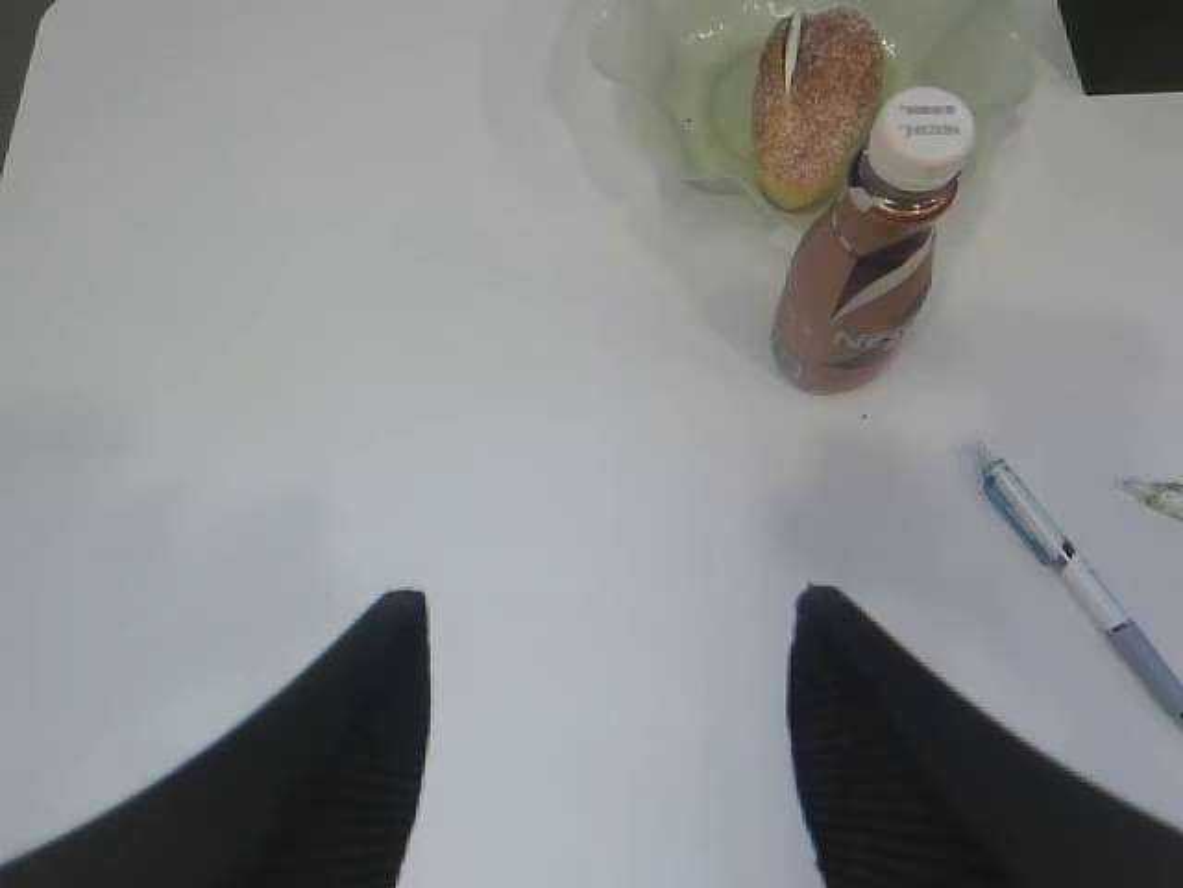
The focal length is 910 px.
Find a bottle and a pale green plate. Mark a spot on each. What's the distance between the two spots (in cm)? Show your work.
Bottle: at (860, 272), depth ≈ 34.8 cm
Pale green plate: at (684, 54), depth ≈ 51.3 cm
Offset across the image ≈ 15.6 cm
Depth offset = 51.3 - 34.8 = 16.5 cm
Distance = √(offset across the image² + depth offset²) = √(15.6² + 16.5²) = 22.7 cm
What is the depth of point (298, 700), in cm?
8.9
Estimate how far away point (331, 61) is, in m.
0.533
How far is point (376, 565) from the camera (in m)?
0.414
